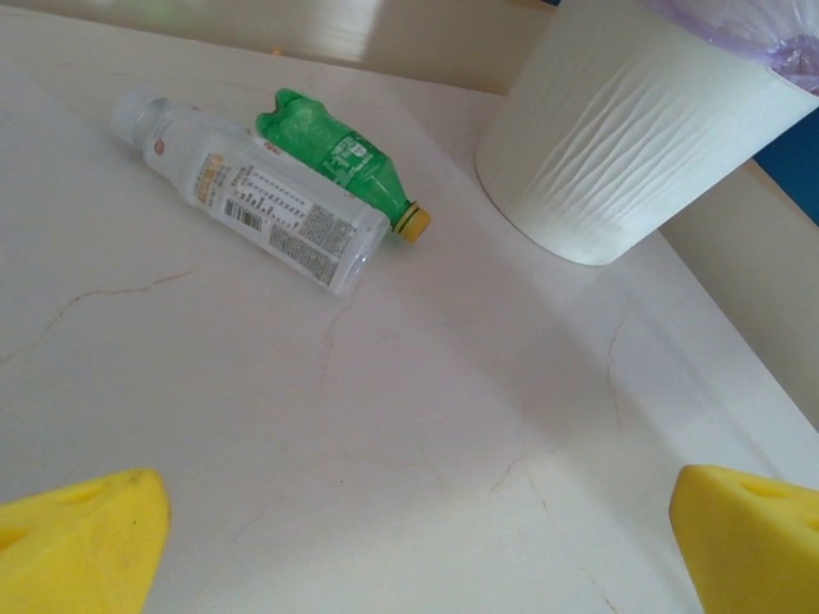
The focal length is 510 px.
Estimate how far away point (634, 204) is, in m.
0.484
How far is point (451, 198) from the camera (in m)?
0.525
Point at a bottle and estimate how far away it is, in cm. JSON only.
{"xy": [248, 186], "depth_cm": 33.2}
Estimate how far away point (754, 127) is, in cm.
41.4
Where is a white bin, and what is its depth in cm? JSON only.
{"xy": [627, 115], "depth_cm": 42.4}
